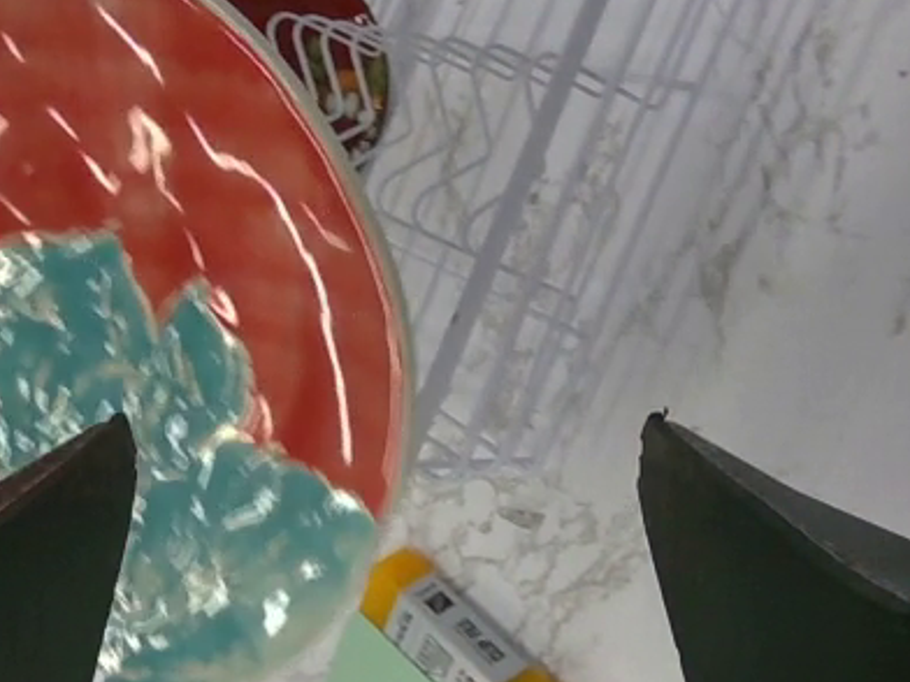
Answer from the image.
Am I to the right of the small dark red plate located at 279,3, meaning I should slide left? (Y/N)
Y
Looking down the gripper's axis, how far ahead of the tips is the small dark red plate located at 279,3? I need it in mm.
About 379 millimetres, forward only.
